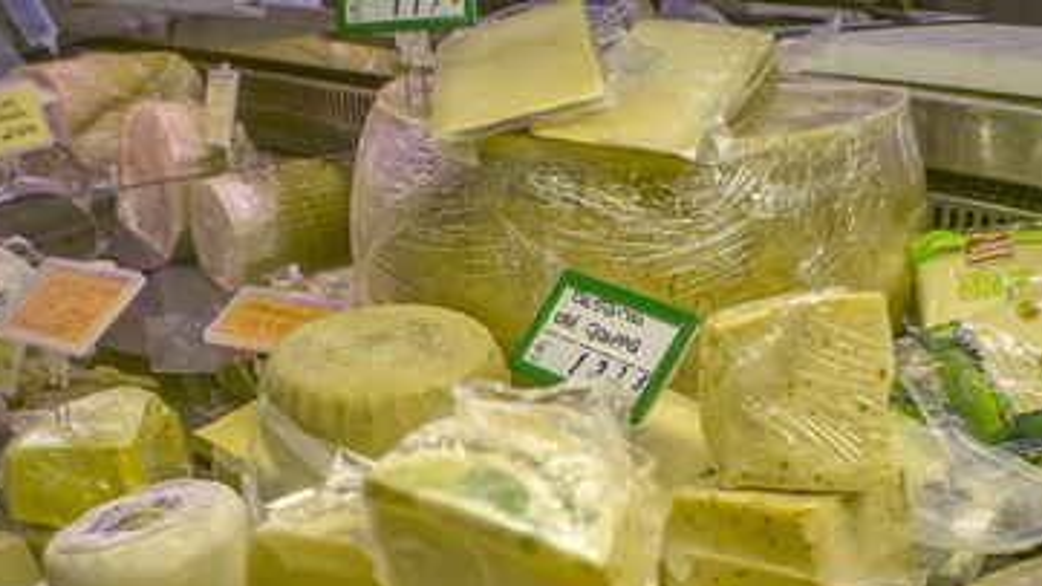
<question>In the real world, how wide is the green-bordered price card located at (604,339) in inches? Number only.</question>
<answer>4.1</answer>
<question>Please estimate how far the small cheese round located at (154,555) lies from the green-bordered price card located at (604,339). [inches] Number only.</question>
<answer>12.4</answer>
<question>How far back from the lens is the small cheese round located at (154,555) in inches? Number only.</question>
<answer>40.5</answer>
